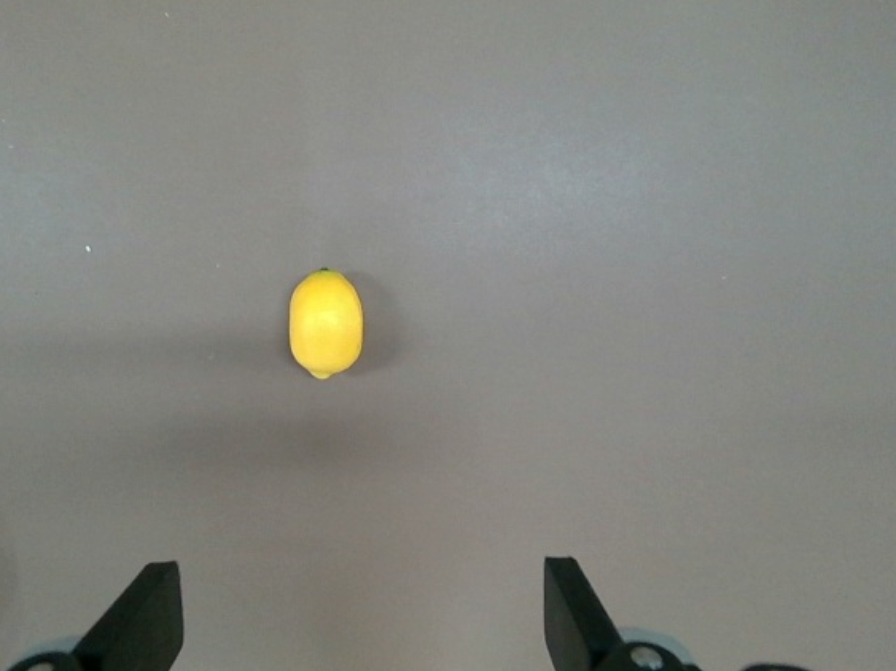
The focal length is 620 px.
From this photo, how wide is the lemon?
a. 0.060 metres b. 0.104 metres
a. 0.060 metres
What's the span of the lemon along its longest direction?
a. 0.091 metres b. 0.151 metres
a. 0.091 metres
